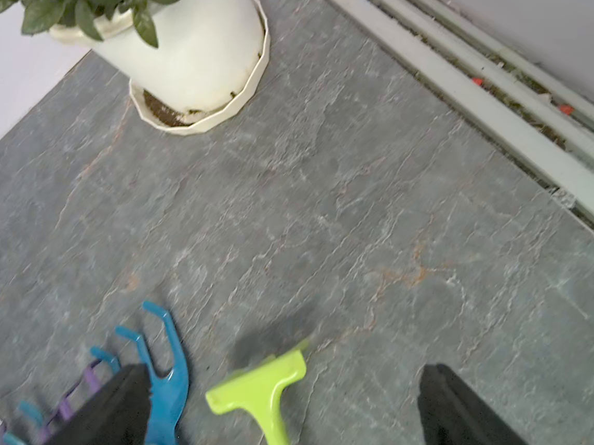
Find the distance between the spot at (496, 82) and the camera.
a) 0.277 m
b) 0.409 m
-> a
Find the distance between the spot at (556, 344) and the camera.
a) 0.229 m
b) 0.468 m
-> a
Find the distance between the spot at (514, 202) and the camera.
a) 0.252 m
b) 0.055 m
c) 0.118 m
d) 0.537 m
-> a
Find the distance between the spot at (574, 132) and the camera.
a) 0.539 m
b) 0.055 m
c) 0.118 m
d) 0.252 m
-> d
